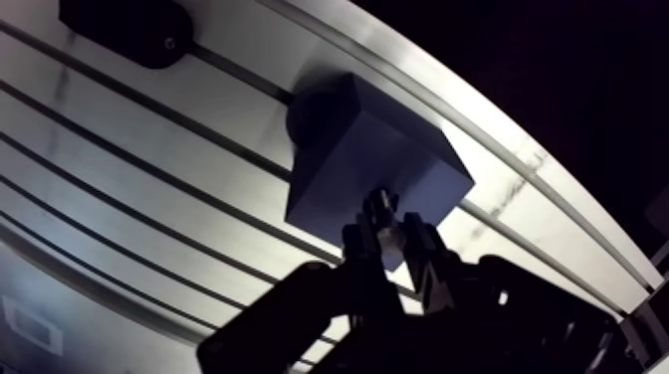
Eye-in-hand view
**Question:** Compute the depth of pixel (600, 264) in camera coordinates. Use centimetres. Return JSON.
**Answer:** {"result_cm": 31.9}

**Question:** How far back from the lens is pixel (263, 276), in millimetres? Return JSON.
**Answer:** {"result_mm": 328}

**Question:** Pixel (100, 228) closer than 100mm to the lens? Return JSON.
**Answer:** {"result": false}

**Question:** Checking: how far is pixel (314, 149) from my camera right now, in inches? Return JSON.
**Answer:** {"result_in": 8.5}

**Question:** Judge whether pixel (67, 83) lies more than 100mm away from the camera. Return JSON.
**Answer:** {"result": true}

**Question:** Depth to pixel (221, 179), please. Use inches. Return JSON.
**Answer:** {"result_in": 10.7}

